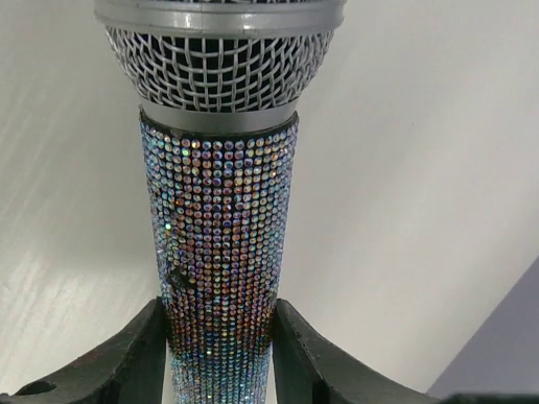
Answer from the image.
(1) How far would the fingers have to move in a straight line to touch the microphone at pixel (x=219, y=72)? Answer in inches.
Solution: My estimate: 3.6 in.
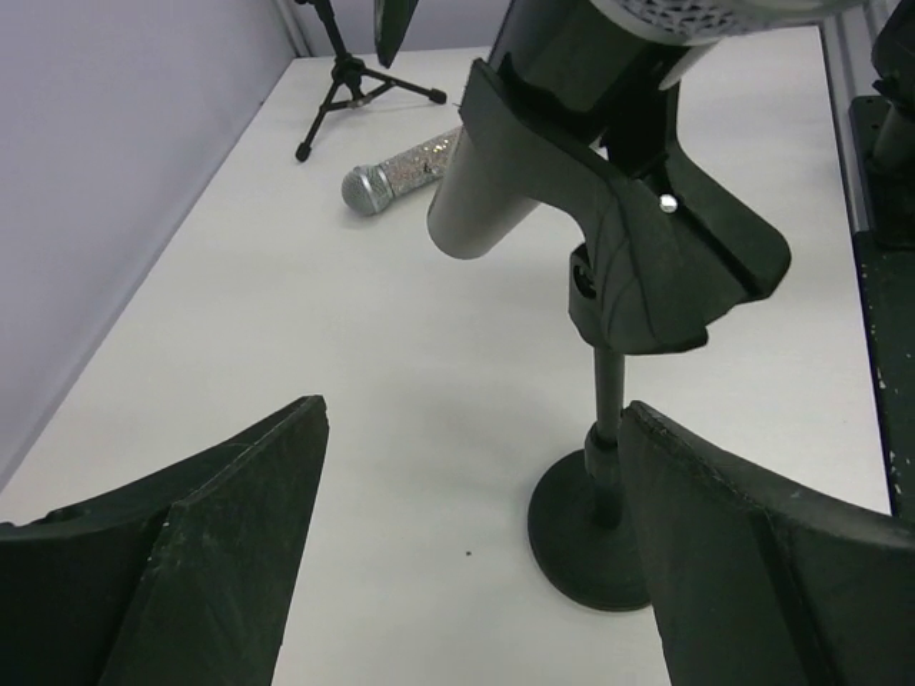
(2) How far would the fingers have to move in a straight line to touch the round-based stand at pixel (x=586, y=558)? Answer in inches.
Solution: My estimate: 9.9 in.
